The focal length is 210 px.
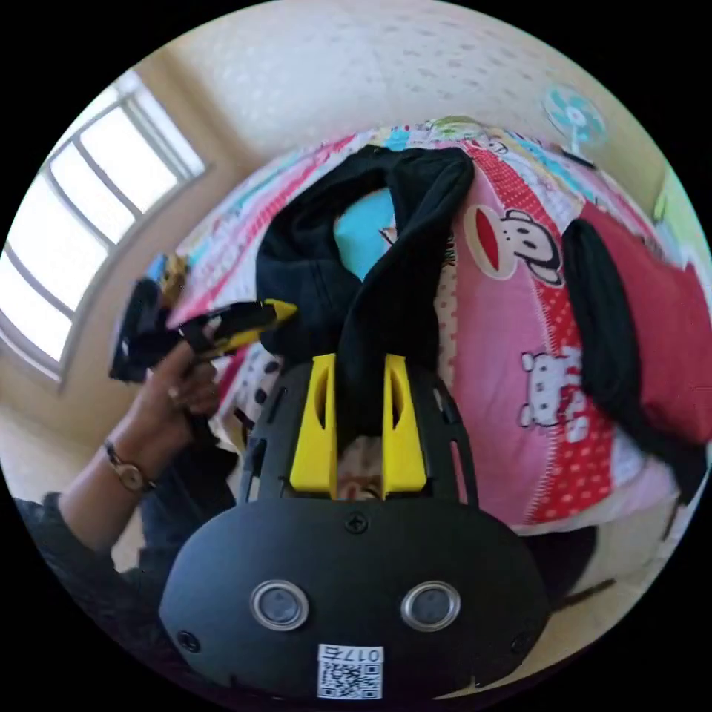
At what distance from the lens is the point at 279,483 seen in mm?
59

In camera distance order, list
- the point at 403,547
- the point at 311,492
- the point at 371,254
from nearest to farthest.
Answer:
the point at 403,547 < the point at 311,492 < the point at 371,254

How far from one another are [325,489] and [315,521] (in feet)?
0.048

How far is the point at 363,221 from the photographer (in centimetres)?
32.4

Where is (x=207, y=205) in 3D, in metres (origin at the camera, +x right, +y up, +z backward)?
(-1.092, 1.147, -0.994)

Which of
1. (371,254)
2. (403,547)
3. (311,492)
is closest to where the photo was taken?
(403,547)

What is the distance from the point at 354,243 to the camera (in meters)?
0.304

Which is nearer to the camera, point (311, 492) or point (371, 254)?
point (311, 492)

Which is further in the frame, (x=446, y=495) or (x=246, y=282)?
(x=246, y=282)

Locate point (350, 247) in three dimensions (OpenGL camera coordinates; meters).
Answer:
(-0.012, 0.186, -0.302)

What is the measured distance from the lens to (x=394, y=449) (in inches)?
2.74

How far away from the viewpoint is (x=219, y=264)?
44.8cm

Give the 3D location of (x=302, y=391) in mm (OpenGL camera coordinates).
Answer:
(-25, -13, -91)

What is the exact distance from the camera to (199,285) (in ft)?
1.460

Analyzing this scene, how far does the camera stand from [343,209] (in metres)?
0.360

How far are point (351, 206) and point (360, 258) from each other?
183 mm

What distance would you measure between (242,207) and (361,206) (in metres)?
0.643

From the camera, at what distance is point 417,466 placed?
0.064m

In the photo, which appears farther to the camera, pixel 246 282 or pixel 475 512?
pixel 246 282

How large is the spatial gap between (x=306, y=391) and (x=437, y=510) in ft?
0.227

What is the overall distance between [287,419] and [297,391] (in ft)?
0.052

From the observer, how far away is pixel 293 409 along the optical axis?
8.3 centimetres
